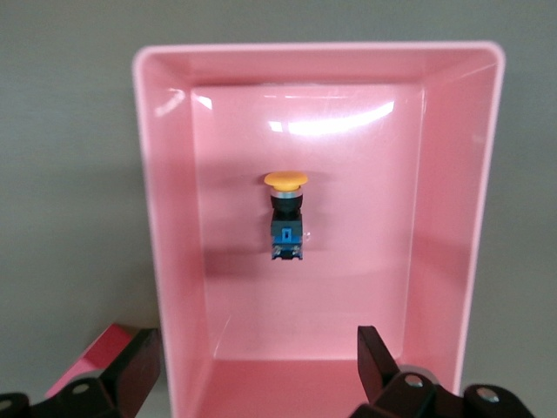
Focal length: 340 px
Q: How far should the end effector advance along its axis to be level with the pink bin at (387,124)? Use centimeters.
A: 16.6 cm
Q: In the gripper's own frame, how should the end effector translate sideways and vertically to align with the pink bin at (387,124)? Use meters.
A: right 0.113 m / up 0.122 m
